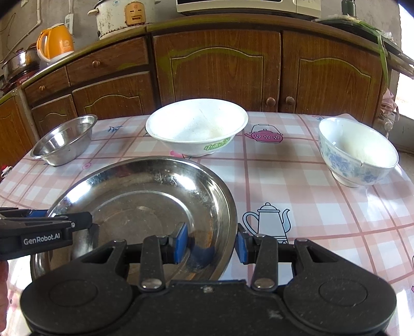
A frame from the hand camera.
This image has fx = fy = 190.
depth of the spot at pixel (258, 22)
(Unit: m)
0.367 m
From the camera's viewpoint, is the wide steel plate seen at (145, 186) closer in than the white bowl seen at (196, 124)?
yes
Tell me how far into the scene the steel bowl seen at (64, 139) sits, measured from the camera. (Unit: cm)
34.9 cm
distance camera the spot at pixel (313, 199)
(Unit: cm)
20.5 cm
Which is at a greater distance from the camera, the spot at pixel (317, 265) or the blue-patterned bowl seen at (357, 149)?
the blue-patterned bowl seen at (357, 149)
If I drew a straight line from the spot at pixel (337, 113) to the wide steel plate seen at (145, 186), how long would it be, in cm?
60.4 cm
